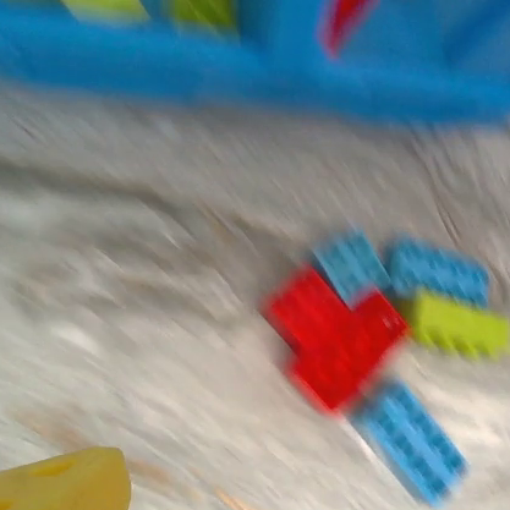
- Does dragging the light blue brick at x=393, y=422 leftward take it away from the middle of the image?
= no
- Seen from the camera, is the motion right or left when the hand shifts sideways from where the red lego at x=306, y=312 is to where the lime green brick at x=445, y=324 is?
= right
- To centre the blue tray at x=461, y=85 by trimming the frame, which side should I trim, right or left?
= left
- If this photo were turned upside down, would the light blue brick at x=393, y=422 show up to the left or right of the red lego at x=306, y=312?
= left
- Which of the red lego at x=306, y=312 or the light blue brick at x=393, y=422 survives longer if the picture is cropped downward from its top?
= the light blue brick
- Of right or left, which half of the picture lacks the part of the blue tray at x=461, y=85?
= left
